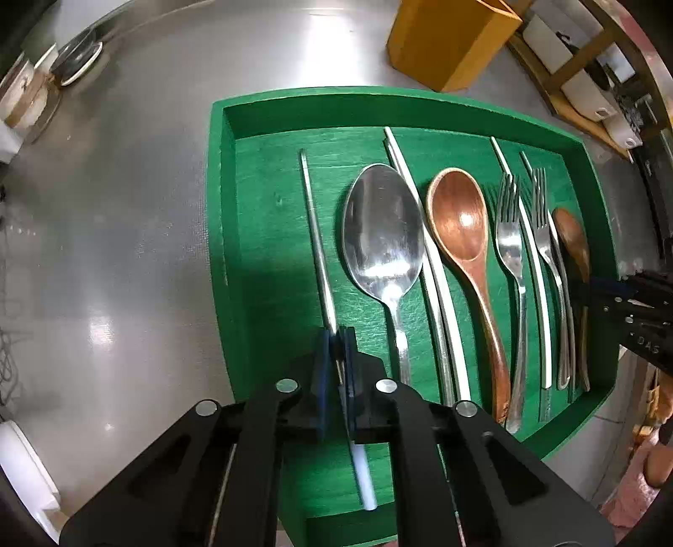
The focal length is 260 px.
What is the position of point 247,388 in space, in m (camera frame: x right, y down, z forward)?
(-0.037, 0.048, 0.095)

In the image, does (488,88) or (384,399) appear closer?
(384,399)

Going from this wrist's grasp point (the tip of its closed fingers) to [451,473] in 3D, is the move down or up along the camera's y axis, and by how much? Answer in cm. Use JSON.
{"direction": "down", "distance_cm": 2.4}

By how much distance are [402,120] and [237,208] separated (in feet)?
0.375

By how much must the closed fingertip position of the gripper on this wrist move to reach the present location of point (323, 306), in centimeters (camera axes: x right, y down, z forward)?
(-0.6, -1.7, 0.0)

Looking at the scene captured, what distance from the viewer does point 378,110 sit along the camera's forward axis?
5.06 inches

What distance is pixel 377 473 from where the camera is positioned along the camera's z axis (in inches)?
4.88

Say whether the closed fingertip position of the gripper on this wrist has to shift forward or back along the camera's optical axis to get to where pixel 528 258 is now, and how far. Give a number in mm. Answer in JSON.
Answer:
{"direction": "forward", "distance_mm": 22}

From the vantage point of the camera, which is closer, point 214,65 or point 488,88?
point 214,65

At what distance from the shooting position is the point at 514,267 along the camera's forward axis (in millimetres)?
144

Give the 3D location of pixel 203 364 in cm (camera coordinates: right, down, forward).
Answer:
(-7.8, 5.5, 13.1)

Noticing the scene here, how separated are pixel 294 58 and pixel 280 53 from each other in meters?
0.015

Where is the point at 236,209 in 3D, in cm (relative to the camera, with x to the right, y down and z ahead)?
(-5.4, -3.3, 12.9)

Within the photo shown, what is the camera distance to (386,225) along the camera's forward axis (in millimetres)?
122

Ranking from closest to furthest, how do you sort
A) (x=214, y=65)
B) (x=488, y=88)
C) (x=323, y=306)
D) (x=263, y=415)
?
(x=263, y=415), (x=323, y=306), (x=214, y=65), (x=488, y=88)

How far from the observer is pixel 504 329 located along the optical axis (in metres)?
0.144

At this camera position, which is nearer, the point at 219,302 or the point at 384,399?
the point at 384,399

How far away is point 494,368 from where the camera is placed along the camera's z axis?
0.418 ft

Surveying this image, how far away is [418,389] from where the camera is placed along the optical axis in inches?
5.21

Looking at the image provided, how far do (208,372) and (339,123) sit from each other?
16.8cm

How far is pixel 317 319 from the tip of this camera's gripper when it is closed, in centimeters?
1.4

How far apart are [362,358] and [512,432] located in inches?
6.28

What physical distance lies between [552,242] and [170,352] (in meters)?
0.289

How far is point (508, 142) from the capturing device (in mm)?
162

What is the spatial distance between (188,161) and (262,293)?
0.345 ft

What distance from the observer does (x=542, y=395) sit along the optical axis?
143 millimetres

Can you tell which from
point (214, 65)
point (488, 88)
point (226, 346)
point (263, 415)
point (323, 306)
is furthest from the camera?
point (488, 88)
